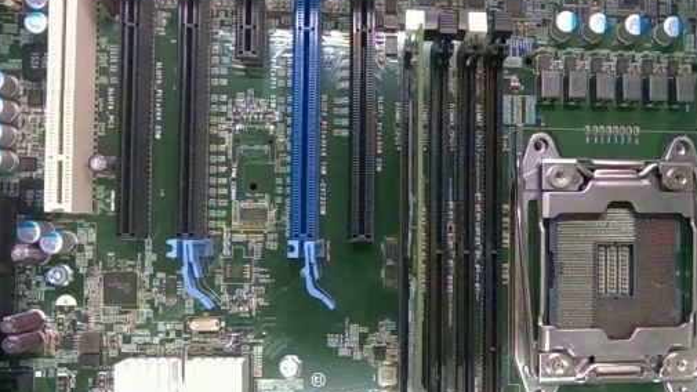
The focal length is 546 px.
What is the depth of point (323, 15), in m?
0.204
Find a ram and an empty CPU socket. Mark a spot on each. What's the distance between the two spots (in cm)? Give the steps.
Ram: at (417, 222), depth ≈ 20.2 cm
Empty CPU socket: at (617, 257), depth ≈ 20.6 cm
Offset in the image plane ≈ 7.7 cm
Depth offset = 20.6 - 20.2 = 0.4 cm
Straight-line distance = √(offset in the image plane² + depth offset²) = √(7.7² + 0.4²) = 7.7 cm
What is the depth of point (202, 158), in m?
0.199
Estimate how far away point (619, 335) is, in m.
0.204
